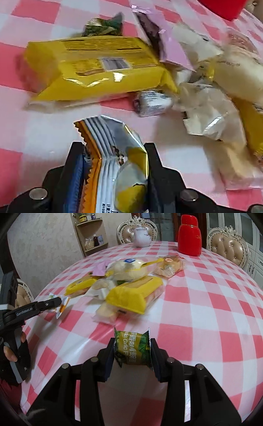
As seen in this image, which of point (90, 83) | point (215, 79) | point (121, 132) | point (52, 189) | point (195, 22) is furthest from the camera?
point (195, 22)

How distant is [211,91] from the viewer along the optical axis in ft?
0.643

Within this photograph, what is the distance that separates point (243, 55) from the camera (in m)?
0.211

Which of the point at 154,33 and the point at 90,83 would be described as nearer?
the point at 90,83

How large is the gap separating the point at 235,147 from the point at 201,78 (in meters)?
0.071

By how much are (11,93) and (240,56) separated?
0.207m

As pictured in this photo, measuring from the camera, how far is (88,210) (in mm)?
89

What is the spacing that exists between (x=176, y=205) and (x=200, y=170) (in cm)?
12.3

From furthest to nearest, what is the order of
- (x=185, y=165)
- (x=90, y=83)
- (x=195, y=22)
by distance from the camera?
(x=195, y=22)
(x=185, y=165)
(x=90, y=83)

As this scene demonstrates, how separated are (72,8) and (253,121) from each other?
0.256 m

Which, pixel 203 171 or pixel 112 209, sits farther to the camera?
pixel 203 171

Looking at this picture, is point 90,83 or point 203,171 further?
point 203,171

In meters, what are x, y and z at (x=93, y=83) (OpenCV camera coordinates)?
(-0.027, -0.016, 0.166)

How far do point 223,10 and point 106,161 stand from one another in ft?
1.905

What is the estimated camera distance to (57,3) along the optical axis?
286 mm

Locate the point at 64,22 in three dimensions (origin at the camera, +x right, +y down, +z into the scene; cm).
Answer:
(-7.9, -9.9, 26.2)

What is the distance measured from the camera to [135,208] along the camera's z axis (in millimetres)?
92

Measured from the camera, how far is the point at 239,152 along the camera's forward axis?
0.195 metres

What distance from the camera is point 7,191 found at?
0.400ft

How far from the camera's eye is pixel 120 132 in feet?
0.347

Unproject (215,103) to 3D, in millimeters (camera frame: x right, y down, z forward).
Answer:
(69, -2, 186)

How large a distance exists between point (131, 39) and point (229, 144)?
0.131 metres

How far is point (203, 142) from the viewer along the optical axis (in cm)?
21.9
